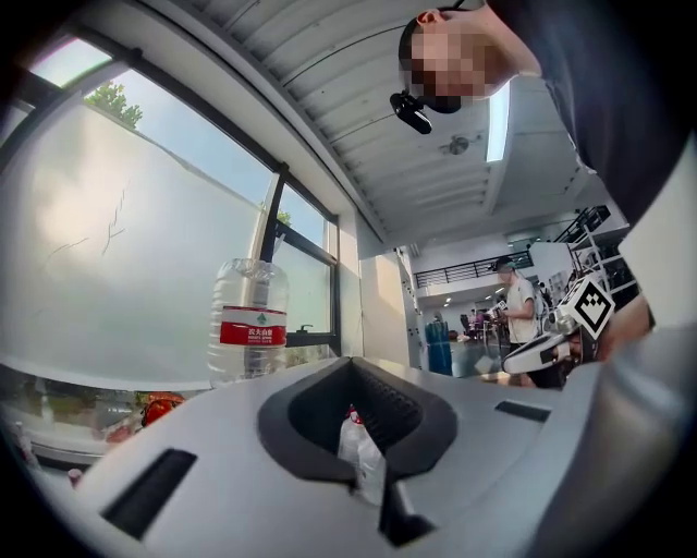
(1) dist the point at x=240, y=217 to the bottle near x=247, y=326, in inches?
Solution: around 35.8 inches
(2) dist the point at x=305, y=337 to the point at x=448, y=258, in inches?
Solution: around 254.4 inches
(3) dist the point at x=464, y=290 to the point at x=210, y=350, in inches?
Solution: around 275.2 inches
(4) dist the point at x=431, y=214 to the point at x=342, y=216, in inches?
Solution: around 60.0 inches
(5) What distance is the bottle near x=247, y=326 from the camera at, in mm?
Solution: around 378 millimeters
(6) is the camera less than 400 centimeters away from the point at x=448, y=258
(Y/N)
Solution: N
